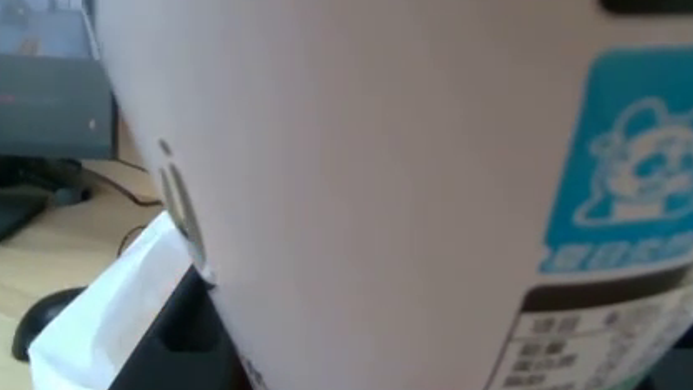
far object point (470, 137) vs point (235, 314)	Point (235, 314)
distance from camera to point (49, 224)	26.5 inches
point (588, 72) z-depth	1.5 inches
lens-to-point (418, 25) distance	1.5 inches
